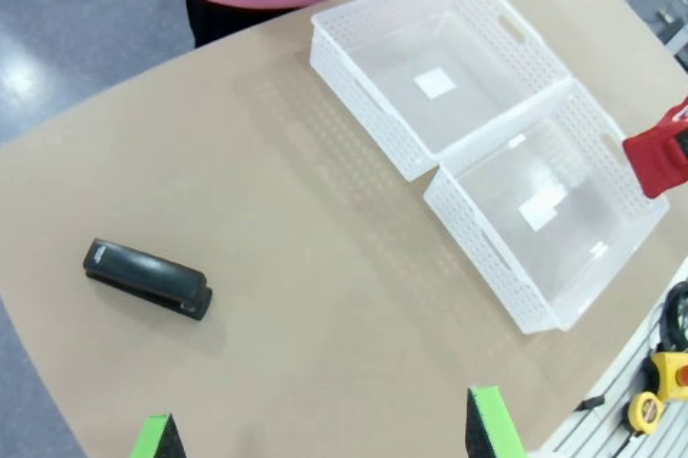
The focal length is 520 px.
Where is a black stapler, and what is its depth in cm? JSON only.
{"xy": [174, 286], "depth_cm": 43.3}
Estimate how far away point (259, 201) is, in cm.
53.1
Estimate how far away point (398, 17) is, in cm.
61.9
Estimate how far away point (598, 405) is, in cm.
65.0
